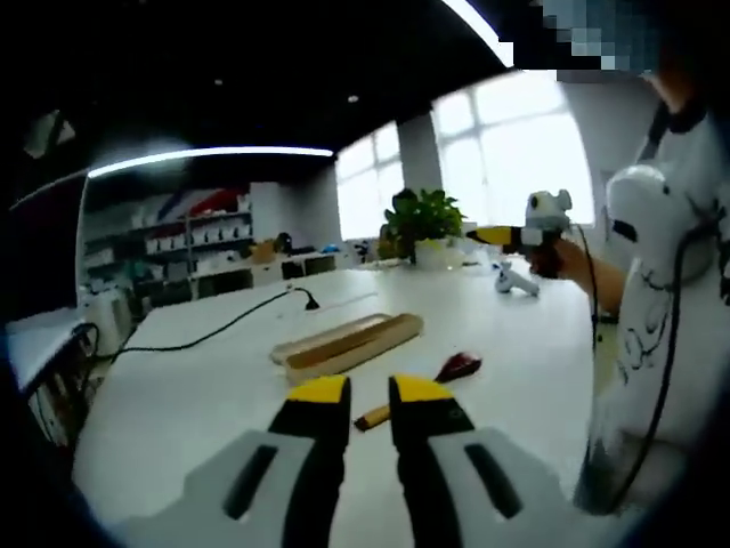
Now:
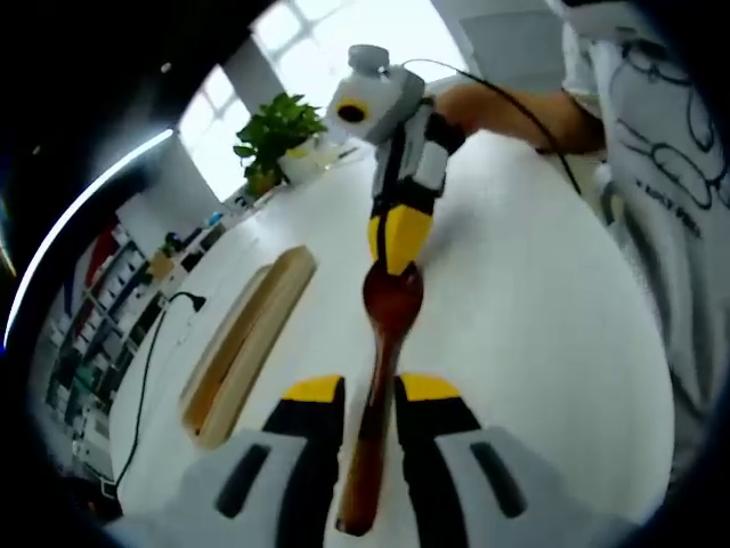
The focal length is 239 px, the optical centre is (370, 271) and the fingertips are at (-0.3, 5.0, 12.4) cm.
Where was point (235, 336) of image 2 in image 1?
[343, 342]
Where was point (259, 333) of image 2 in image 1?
[362, 351]
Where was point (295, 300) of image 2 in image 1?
[395, 345]
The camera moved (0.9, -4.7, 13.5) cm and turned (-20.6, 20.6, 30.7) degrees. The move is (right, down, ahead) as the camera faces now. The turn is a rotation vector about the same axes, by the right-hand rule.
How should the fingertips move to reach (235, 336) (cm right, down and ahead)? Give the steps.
In image 1: (343, 342)
Lens distortion: too large to triangulate
Depth: about 20.4 cm
Right of the camera: about -13.4 cm
Down from the camera: about 6.4 cm
Offset = (right, down, depth) - fingertips = (-13.4, 6.4, 20.4) - (-0.3, 5.0, 12.4) = (-13.1, 1.4, 8.0) cm
Would closing now pinch that exact spot? no
